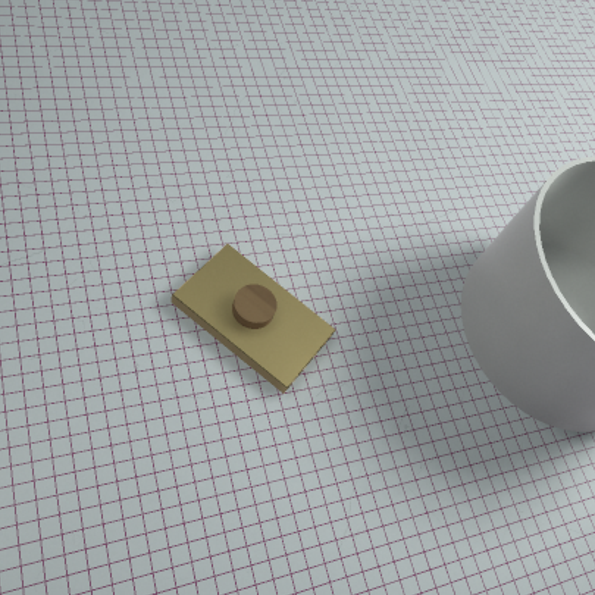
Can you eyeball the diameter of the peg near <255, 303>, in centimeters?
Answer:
2.2
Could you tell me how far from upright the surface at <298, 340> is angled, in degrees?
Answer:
90
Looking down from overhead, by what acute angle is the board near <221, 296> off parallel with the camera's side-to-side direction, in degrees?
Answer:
37
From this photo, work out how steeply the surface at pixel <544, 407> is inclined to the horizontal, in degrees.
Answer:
87
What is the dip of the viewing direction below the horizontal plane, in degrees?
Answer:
59
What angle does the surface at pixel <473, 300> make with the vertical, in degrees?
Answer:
3
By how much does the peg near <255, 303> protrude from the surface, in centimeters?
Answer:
0.7
